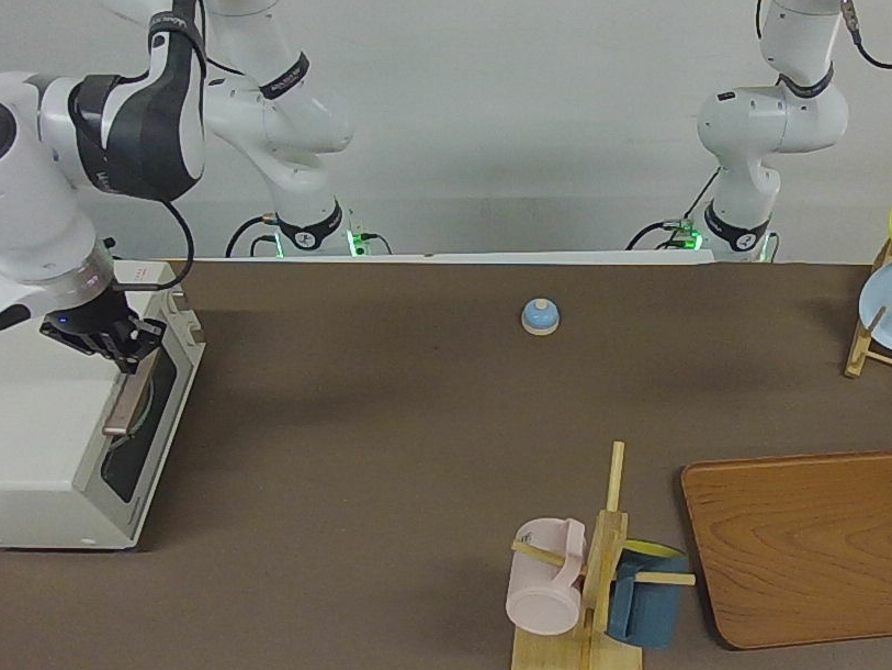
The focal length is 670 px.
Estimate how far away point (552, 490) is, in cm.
97.8
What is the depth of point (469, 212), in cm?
193.2
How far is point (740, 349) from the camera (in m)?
1.133
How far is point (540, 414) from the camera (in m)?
1.050
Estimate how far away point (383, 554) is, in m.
0.918
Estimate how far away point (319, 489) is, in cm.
97.0
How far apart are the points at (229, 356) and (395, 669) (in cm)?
58.4
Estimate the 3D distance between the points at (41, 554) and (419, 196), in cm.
128.0
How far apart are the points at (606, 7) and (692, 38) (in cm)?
22.0
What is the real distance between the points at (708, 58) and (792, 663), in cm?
135.2
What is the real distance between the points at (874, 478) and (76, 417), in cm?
106.5
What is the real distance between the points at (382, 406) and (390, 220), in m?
1.036
